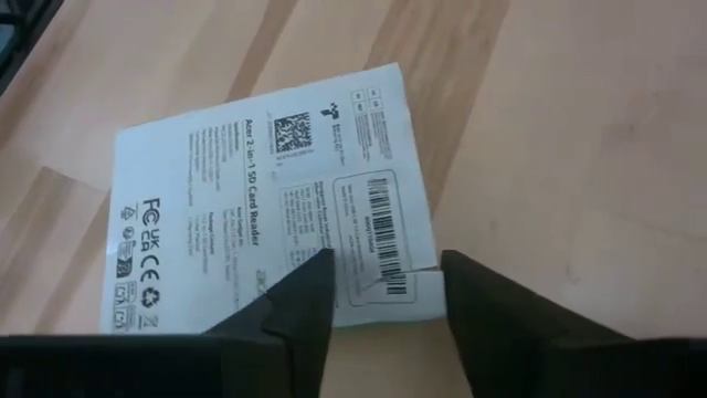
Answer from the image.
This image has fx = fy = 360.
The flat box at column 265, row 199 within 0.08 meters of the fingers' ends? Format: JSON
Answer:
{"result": true}
